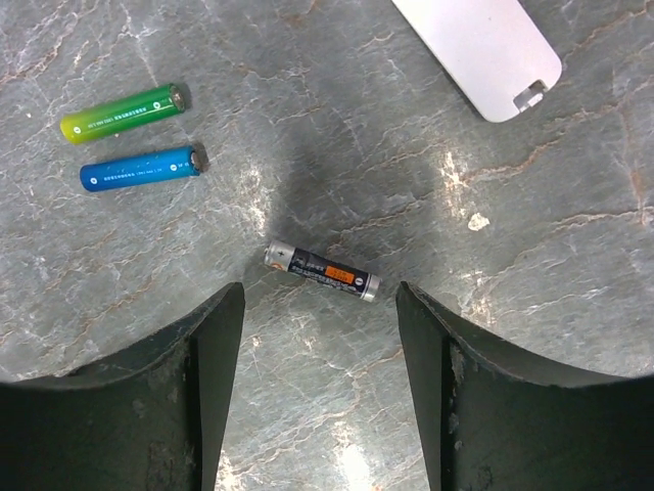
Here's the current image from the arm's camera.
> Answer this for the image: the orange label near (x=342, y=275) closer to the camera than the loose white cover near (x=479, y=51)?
No.
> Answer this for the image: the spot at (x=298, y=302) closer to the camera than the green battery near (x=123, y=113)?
No.
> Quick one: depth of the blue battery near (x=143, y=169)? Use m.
The depth is 0.138 meters.
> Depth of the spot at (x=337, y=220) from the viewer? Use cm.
Looks like 14.8 centimeters.
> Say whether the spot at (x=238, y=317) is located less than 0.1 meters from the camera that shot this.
No.
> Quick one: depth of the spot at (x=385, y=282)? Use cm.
I'd estimate 15.2 centimeters.
